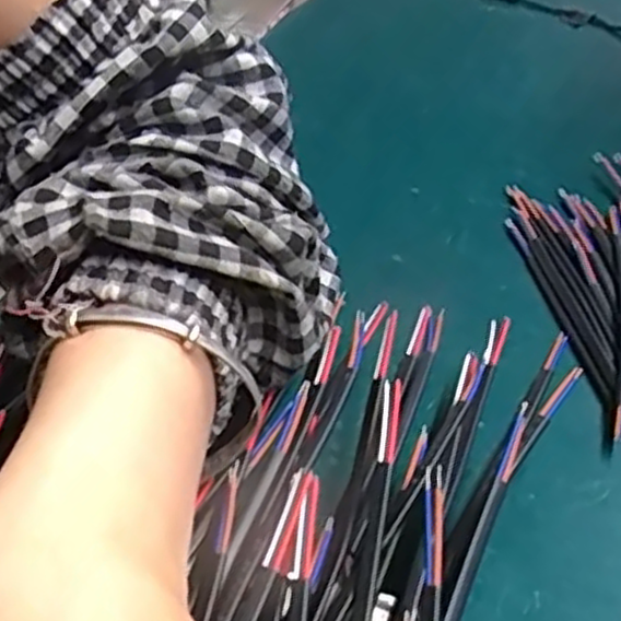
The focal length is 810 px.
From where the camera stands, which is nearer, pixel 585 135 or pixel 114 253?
pixel 114 253

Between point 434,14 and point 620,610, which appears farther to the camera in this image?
point 434,14

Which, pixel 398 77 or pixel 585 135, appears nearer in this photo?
pixel 585 135

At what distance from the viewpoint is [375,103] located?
51.6 centimetres

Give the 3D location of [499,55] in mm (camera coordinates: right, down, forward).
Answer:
(122, -166, 529)

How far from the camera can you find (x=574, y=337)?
323 mm

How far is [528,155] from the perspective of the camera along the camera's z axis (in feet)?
1.405

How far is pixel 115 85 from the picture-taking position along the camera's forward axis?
249mm

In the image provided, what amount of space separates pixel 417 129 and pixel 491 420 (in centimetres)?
23.1

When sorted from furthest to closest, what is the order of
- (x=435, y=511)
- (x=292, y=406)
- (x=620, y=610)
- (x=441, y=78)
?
(x=441, y=78) → (x=292, y=406) → (x=620, y=610) → (x=435, y=511)

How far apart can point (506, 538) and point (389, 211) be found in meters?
0.192

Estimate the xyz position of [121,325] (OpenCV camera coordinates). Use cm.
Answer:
(-4.9, 0.4, 21.0)

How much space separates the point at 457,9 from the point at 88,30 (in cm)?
39.6

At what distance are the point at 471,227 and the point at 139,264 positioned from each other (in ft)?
0.678

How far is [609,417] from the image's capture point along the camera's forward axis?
29.3 cm

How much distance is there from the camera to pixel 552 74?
50.1 cm

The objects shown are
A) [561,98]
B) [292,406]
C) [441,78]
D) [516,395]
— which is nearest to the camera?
[292,406]

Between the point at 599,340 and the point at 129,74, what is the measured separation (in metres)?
0.199

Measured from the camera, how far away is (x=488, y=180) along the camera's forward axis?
413 millimetres

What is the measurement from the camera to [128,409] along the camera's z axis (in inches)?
7.55

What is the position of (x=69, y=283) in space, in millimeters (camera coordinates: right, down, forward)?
(-65, -7, 215)

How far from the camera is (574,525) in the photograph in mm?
261

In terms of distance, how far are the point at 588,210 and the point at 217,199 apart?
0.214 m
